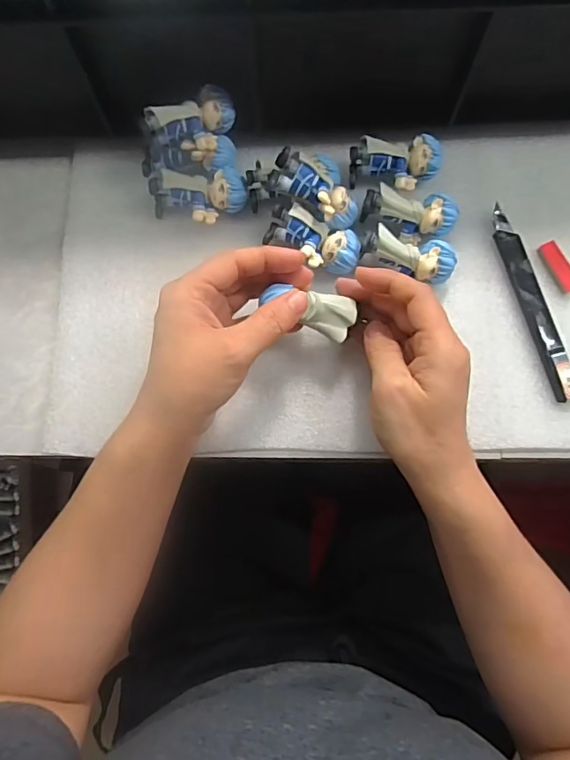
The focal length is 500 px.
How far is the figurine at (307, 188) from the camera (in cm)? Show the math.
Endpoints: (275, 161), (358, 215)
Actual size ≈ 6.2 cm
Apparent size = √((358 − 275)² + (215 − 161)²) = 99 px
Depth = focal length × actual size ÷ apparent size = 500 × 6.2 ÷ 99 = 31.3 cm
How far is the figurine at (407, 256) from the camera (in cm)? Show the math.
Endpoints: (364, 241), (455, 267)
Actual size ≈ 6.3 cm
Apparent size = √((455 − 364)² + (267 − 241)²) = 95 px
Depth = focal length × actual size ÷ apparent size = 500 × 6.3 ÷ 95 = 33.2 cm
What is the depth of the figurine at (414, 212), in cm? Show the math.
Endpoints: (361, 206), (455, 224)
Actual size ≈ 6.4 cm
Apparent size = √((455 − 361)² + (224 − 206)²) = 96 px
Depth = focal length × actual size ÷ apparent size = 500 × 6.4 ÷ 96 = 33.3 cm
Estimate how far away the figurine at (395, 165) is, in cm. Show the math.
Endpoints: (349, 162), (441, 162)
Actual size ≈ 6.3 cm
Apparent size = 441 − 349 = 92 px
Depth = focal length × actual size ÷ apparent size = 500 × 6.3 ÷ 92 = 34.2 cm
